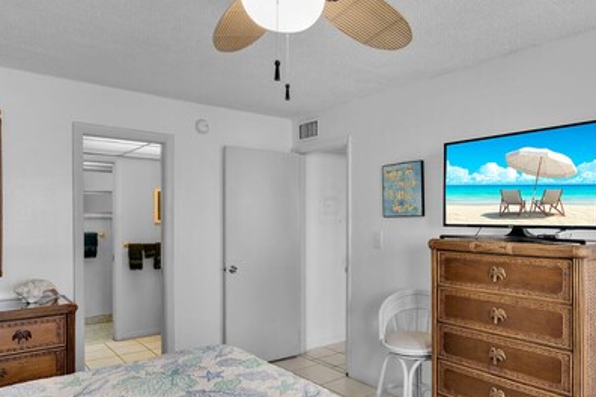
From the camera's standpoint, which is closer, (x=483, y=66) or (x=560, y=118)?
(x=560, y=118)

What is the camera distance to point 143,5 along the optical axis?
2247mm

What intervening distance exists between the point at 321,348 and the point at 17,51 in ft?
11.7

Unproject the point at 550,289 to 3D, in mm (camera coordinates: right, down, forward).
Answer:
(1183, 427, 1922)

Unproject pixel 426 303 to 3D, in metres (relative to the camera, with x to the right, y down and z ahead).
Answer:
(0.92, 0.75, 3.03)

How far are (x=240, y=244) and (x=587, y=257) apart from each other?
2912mm

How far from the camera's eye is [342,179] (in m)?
4.93

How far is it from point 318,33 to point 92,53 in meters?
1.40

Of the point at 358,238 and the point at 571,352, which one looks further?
the point at 358,238

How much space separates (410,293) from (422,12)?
1821 millimetres

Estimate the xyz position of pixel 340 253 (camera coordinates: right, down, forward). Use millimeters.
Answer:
(500, 623, 4918)

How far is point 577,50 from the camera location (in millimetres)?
2283

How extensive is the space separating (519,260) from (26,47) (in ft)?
9.85

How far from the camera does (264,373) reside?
1913 mm

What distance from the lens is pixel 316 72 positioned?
10.2ft

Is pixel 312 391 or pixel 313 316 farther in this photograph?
pixel 313 316

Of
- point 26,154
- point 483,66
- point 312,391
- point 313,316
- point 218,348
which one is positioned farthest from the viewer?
point 313,316

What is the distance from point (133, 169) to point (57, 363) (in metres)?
2.85

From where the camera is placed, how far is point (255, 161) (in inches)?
166

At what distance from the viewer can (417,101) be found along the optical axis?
322 cm

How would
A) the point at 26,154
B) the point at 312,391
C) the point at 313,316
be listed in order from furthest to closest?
the point at 313,316 > the point at 26,154 > the point at 312,391

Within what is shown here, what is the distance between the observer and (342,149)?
4.11 meters

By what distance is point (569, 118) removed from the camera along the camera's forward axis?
2306mm
